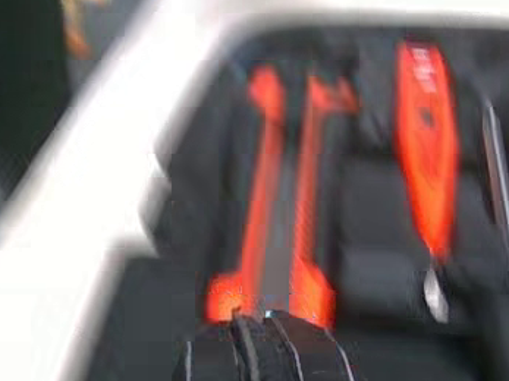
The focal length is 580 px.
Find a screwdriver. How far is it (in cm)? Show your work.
Location: (429, 142)
Edge pixels: (407, 182), (456, 182)
Span in the image = 456 - 407 = 49 px
Real span: about 1.4 cm
Depth = focal length * real span / span in the image = 580 * 1.4 / 49 = 16.6 cm
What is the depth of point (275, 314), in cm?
8.6
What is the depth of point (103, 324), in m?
0.151
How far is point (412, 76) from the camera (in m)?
0.200
